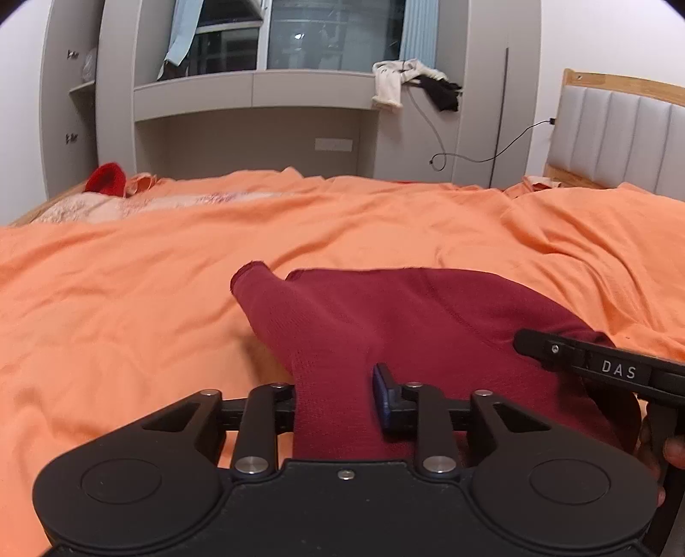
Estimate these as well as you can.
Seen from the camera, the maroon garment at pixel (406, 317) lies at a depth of 0.23 m.
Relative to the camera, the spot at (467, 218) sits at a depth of 0.54 m.
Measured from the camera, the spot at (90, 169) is 1.53 m away.
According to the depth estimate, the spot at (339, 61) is 2.03 m from the camera.
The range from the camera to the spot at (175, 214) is 0.45 m.
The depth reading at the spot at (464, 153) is 1.70 m.
